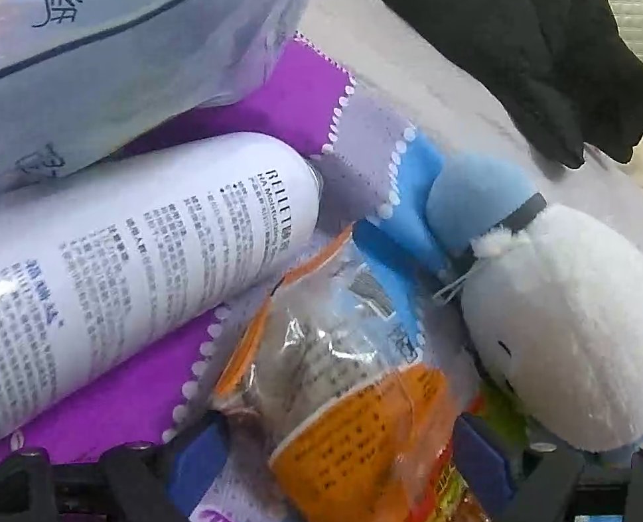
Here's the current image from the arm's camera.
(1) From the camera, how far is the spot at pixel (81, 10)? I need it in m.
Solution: 0.129 meters
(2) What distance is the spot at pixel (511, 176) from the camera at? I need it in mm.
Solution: 244 millimeters
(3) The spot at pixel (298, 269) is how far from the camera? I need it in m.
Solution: 0.172 meters
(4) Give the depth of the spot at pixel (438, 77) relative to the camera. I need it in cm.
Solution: 38.6 centimeters
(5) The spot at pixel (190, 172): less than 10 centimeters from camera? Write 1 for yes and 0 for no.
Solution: 0
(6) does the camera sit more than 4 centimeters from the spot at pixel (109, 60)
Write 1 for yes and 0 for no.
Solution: 1
